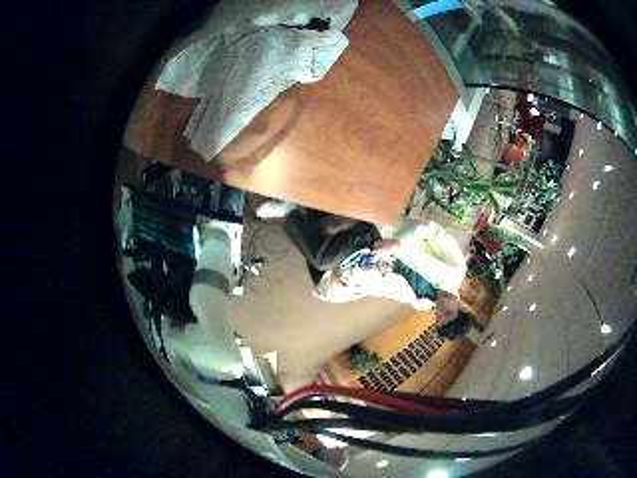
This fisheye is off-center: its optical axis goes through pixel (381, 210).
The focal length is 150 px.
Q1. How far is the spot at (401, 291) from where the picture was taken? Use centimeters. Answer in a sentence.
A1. Measured from the camera, the spot at (401, 291) is 87.0cm away.

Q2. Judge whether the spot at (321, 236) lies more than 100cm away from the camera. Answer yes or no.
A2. No.

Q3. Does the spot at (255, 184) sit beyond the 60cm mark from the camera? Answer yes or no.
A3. No.

